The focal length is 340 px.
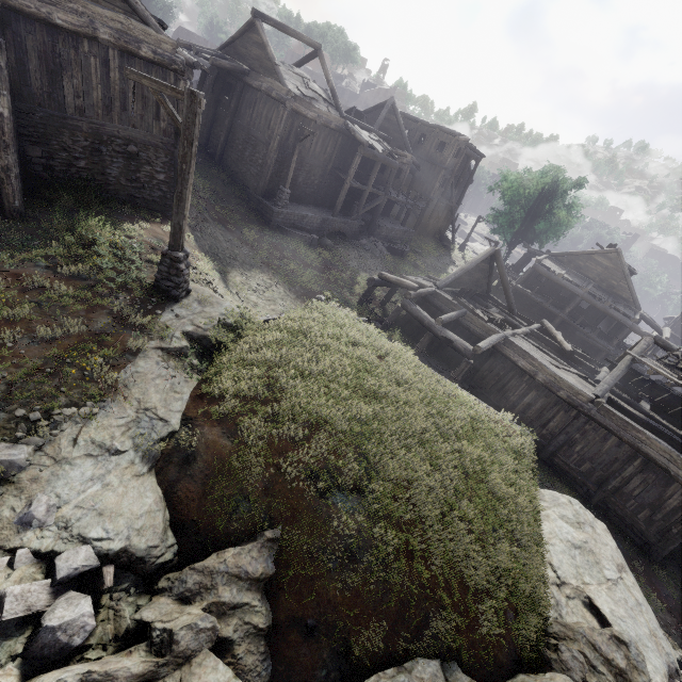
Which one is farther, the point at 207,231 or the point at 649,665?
the point at 207,231

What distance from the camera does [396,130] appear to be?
30.4 meters

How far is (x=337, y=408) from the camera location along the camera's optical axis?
287 inches

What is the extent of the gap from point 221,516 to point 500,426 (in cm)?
776

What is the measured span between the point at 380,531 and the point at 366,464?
1212 mm

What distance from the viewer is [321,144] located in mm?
23031

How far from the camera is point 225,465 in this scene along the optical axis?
242 inches

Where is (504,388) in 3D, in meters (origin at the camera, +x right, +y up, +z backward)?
(8.11, -2.35, -16.91)

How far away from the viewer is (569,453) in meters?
15.3

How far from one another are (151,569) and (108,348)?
14.0ft

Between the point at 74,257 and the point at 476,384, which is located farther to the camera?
the point at 476,384

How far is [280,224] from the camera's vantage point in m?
21.7

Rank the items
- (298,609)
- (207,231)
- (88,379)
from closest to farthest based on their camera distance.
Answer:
1. (298,609)
2. (88,379)
3. (207,231)

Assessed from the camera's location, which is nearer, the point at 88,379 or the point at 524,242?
the point at 88,379

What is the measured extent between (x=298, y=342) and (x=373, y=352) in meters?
2.27

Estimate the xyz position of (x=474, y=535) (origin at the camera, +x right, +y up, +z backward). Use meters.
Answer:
(2.51, -3.66, -6.41)

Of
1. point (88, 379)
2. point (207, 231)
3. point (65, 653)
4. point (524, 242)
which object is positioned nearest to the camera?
point (65, 653)

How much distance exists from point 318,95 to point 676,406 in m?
28.2

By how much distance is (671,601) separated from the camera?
12.2 metres

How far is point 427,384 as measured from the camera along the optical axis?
963 centimetres

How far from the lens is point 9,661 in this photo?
363 cm

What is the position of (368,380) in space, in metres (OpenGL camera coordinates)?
(0.67, -0.98, -8.39)

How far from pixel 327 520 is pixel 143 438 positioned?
139 inches
